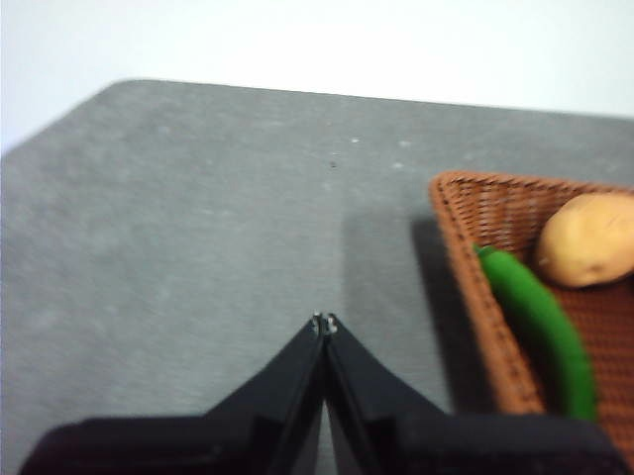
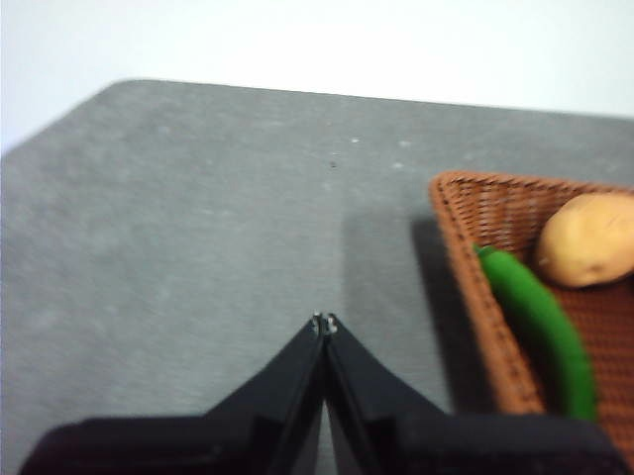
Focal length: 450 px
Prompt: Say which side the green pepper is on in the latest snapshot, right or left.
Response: right

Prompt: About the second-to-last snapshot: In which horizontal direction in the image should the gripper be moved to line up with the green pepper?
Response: right

